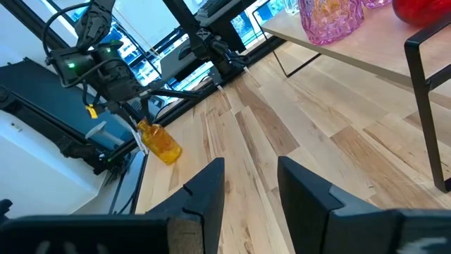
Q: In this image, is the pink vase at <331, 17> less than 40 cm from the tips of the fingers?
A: yes
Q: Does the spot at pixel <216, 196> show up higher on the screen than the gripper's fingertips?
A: No.
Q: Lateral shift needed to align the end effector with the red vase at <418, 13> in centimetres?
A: The horizontal offset in the image from the tool tip to the red vase at <418, 13> is 15 cm right.
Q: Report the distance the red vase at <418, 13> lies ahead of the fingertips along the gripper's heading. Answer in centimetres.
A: Along where the gripper points, the separation between its tips and the red vase at <418, 13> is 12 cm.
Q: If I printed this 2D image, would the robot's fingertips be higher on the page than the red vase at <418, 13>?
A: No.
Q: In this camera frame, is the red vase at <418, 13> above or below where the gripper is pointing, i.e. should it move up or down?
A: As shown by the wrist cam, the gripper reaches the red vase at <418, 13> in aim by moving up.
